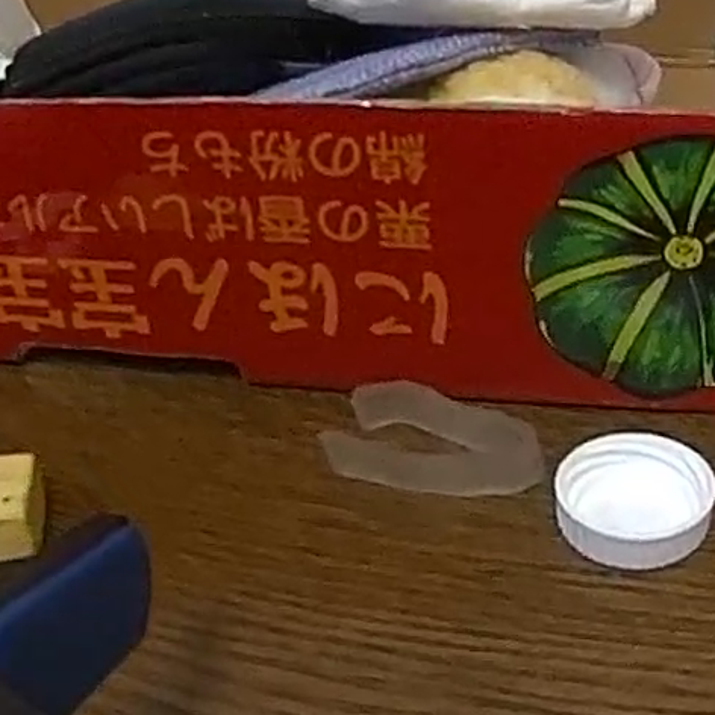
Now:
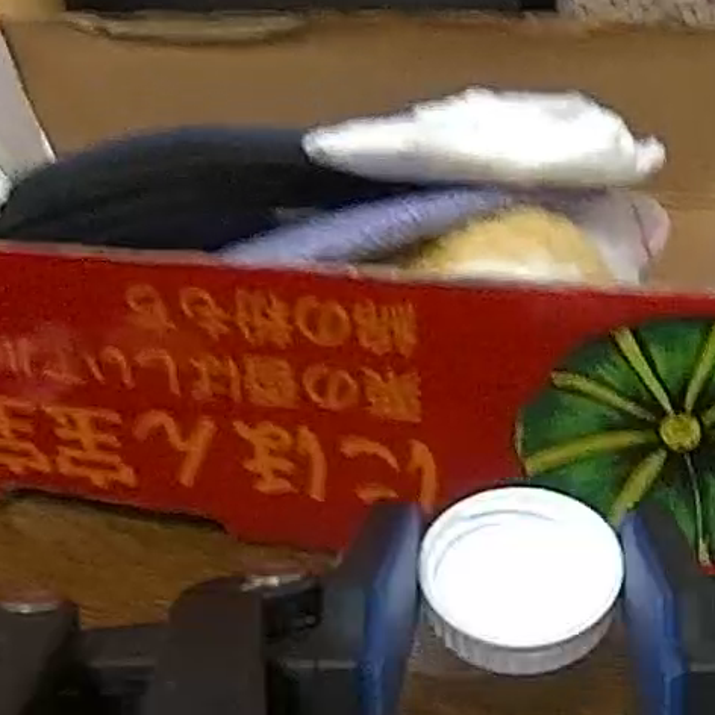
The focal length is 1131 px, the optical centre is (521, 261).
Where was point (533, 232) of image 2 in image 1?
[533, 70]
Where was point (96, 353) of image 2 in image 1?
[111, 203]
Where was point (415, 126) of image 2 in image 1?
out of view
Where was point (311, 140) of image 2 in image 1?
out of view
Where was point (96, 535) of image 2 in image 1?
[112, 388]
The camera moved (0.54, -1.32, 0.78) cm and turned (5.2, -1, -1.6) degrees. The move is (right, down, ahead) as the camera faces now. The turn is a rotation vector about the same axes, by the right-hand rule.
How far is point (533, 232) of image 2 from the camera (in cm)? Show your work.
Same point in image 1: (533, 70)
Lens distortion: small
Without the rotation = (533, 70) rotated by (-5.2, 1, 1.6) degrees = (556, 175)
Shift in y = 175 - 232 = -57 px
Pixels from centre = 175 - 261 = -86 px
Depth = (focal length * move down - pixels from centre * move ahead) / shift = (1131 * (-1.32) - (-86) * 0.78) / (-57) = (-1492.92 - (-67.08)) / (-57) = -1425.84 / (-57) = 25.0 cm
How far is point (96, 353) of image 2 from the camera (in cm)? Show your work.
Same point in image 1: (111, 203)
Lens distortion: too large to triangulate
Estimated depth ~ 22.1 cm
